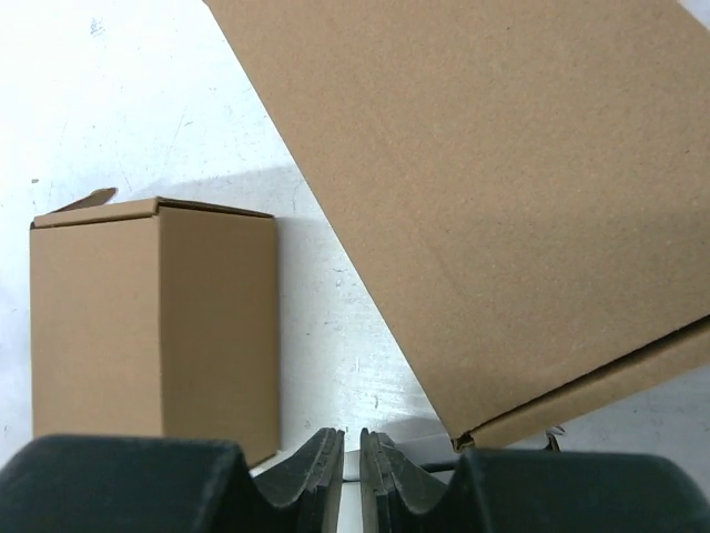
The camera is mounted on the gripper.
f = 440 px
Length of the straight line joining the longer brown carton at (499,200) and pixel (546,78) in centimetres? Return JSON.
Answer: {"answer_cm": 2.8}
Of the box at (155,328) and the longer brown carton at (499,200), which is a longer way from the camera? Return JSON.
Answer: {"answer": "box"}
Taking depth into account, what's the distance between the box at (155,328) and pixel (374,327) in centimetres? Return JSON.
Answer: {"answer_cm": 8.2}
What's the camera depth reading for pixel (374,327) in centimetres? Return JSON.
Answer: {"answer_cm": 17.5}
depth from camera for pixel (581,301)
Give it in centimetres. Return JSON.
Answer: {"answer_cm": 9.1}
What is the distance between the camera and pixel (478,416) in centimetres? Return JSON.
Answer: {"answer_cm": 10.2}
